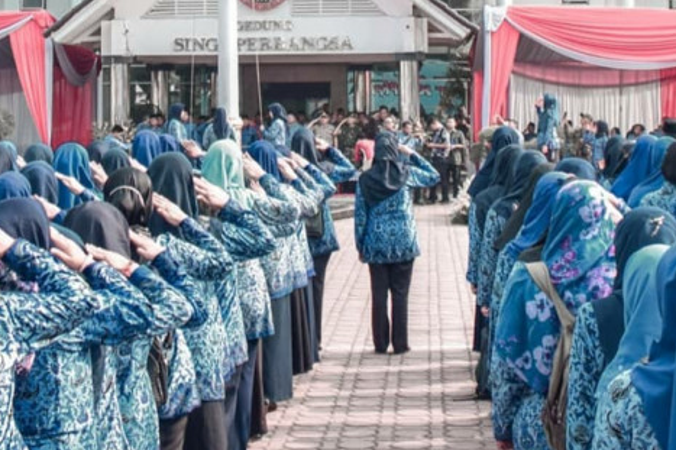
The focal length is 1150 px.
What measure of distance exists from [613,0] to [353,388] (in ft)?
75.1

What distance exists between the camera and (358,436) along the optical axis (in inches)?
267

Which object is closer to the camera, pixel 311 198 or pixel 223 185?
pixel 223 185

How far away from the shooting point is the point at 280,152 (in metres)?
8.21

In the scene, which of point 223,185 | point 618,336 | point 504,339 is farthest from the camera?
point 223,185

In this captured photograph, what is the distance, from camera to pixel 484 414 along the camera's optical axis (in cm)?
717

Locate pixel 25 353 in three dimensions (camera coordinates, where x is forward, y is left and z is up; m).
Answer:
(3.09, 0.84, -0.35)

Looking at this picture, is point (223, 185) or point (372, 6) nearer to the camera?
point (223, 185)

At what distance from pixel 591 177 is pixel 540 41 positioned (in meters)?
11.4

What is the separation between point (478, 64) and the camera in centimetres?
1780

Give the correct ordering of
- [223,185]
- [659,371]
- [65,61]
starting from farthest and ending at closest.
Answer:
[65,61] > [223,185] > [659,371]

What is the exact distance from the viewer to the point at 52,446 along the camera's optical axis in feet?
10.7

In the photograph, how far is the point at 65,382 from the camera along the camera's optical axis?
10.8 feet

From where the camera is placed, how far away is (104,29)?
19.1 meters

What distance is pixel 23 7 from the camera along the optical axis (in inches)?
1147

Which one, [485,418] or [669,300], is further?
[485,418]

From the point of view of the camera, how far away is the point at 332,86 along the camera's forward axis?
2397 centimetres

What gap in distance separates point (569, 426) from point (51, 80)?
53.2ft

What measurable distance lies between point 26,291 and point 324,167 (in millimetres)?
6549

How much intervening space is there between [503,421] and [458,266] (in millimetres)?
9485

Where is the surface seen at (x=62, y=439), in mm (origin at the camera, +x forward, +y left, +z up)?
(3266, 782, -608)

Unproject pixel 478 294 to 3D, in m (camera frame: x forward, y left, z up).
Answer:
(7.33, -0.89, -0.44)

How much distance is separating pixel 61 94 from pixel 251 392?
14.8 meters
